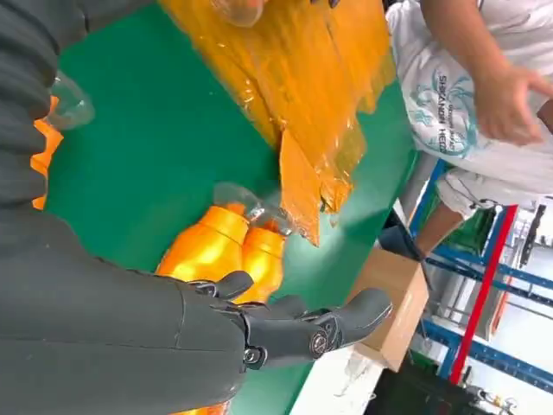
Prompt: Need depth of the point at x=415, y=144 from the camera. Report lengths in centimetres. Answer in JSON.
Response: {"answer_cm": 89.8}

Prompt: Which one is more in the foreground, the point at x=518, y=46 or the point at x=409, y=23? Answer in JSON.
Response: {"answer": "point at x=518, y=46"}

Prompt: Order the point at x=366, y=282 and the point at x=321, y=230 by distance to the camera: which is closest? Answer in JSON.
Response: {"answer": "point at x=321, y=230"}

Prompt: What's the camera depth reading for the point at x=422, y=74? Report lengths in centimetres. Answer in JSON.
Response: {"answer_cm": 72.3}

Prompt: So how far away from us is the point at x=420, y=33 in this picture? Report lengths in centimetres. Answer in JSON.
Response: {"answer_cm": 69.7}

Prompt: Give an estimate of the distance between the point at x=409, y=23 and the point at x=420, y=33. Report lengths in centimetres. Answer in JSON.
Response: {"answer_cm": 3.2}

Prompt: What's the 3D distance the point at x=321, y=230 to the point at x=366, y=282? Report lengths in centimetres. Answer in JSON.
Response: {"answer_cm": 24.6}

